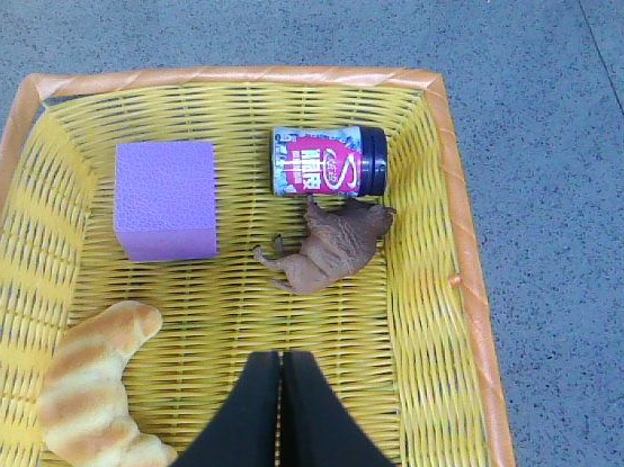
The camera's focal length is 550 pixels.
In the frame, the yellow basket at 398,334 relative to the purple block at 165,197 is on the right.
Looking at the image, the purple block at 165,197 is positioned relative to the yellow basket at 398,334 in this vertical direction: up.
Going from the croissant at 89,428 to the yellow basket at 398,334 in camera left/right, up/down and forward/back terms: 0.182 m right, 0.044 m up and 0.054 m forward.
